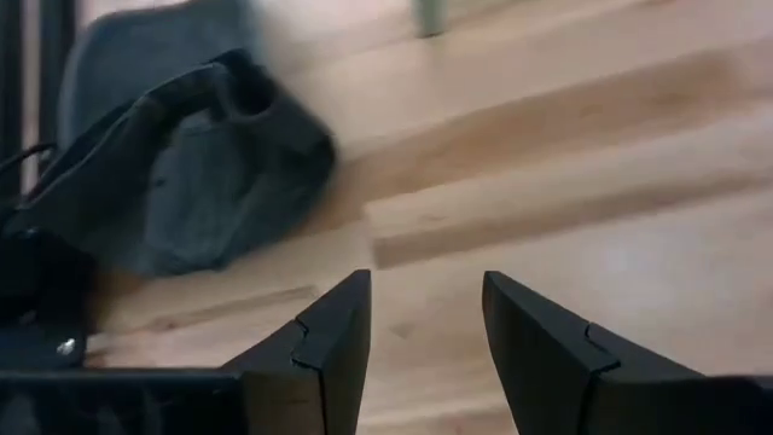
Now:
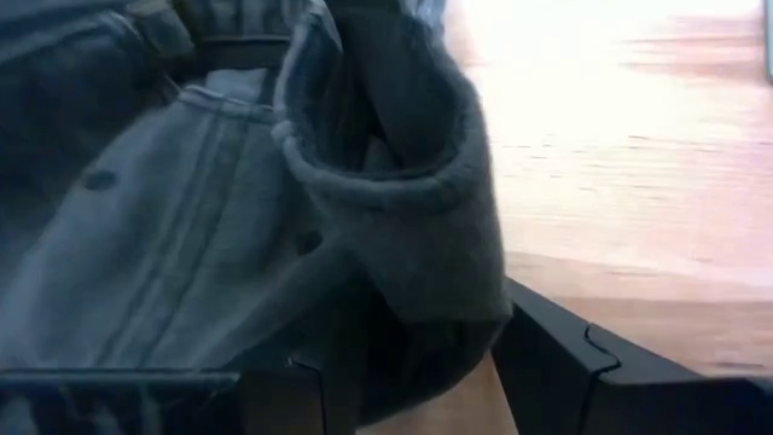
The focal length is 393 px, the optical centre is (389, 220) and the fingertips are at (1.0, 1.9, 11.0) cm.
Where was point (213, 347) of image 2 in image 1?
[234, 232]
